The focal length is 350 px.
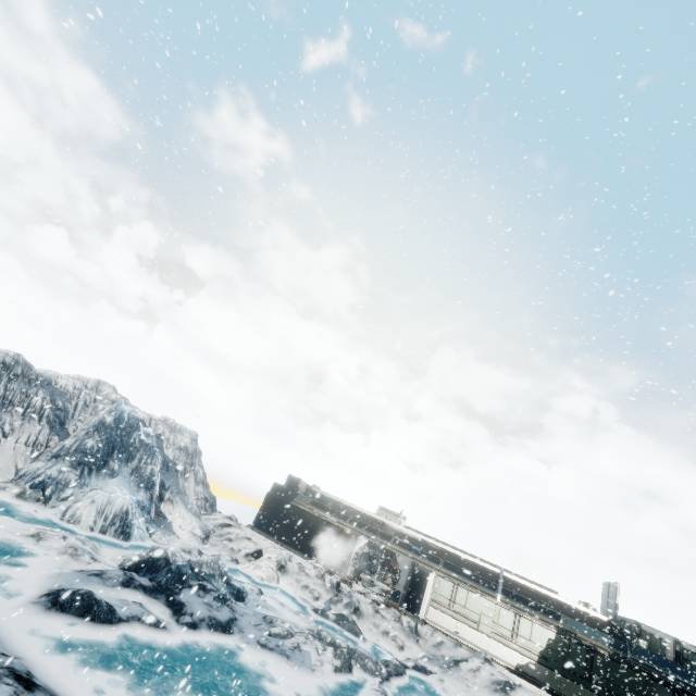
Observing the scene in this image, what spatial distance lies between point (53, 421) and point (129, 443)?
4.09 metres

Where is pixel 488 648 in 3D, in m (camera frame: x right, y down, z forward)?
(8.14, 17.38, 20.11)

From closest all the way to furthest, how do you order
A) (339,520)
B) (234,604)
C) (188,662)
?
(188,662), (234,604), (339,520)

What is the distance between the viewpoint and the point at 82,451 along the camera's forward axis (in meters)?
18.4

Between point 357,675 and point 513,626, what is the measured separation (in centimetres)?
1251

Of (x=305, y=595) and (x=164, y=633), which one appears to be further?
(x=305, y=595)

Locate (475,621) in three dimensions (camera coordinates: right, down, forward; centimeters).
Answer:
(767, 1642, 2089)

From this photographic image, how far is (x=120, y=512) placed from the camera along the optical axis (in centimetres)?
1588

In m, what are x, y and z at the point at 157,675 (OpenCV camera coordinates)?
(-4.66, 8.01, 8.50)

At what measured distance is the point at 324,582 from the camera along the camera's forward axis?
68.5 feet

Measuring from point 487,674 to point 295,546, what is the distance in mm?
14226

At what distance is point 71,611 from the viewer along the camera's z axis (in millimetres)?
8727

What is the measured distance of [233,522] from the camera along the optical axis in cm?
2547

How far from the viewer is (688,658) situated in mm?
18953

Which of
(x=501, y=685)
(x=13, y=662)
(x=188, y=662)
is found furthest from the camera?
(x=501, y=685)

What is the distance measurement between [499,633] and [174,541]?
19196 mm

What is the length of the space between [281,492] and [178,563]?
17.1 metres

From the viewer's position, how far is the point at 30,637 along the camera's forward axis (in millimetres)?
7668

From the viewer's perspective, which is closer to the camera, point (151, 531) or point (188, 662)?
point (188, 662)

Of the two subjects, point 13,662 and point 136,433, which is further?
point 136,433

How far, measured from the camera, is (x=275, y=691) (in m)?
9.79

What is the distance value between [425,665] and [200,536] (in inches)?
541

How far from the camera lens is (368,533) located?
25766 millimetres
